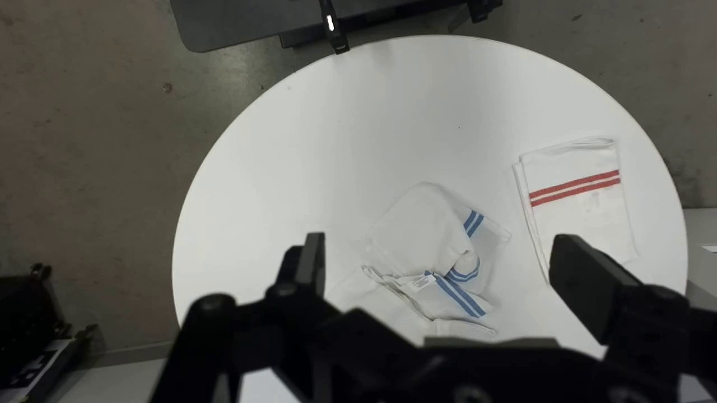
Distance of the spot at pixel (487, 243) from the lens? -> 27.7 inches
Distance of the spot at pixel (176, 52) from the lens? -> 59.6 inches
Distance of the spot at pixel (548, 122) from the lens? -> 25.4 inches
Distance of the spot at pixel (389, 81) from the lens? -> 25.2 inches
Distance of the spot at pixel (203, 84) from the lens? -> 60.7 inches
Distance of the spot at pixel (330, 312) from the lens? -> 4.1 inches
